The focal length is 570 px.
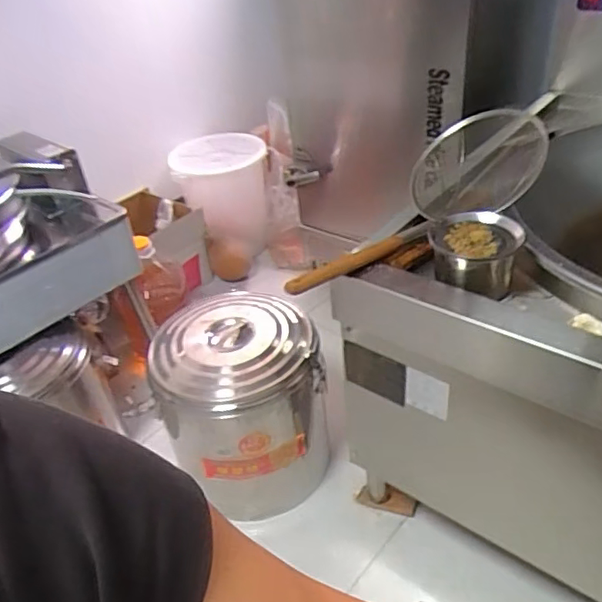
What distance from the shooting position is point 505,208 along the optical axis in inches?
41.14

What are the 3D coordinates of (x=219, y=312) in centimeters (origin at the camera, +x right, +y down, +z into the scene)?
(-20.5, 2.8, 143.4)

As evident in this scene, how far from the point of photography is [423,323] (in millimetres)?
976

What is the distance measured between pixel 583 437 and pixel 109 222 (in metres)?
1.175

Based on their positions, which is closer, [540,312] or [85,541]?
[85,541]

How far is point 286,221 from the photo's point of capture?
2.175 meters

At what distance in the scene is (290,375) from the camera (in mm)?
1296

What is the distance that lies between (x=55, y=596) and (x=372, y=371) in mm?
966

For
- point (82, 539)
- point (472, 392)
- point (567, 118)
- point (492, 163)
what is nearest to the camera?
point (82, 539)

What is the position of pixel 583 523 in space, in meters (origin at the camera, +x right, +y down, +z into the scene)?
(0.546, 0.428, 1.104)

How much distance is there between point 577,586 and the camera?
3.753ft

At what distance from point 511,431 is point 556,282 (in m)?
0.330

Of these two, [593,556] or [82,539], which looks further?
[593,556]

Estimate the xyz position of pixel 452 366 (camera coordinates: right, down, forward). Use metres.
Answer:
(0.267, 0.116, 1.011)

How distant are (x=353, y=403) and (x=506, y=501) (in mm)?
372

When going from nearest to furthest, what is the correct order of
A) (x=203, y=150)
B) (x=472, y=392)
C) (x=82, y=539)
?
(x=82, y=539) → (x=472, y=392) → (x=203, y=150)

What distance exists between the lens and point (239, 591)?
25.1 cm

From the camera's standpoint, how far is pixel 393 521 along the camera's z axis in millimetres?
1448

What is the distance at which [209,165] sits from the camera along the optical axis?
2.026 meters

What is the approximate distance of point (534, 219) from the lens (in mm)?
1225

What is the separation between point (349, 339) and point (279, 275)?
1094mm

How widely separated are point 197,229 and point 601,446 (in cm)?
144.7

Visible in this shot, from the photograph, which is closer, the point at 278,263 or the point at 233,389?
the point at 233,389
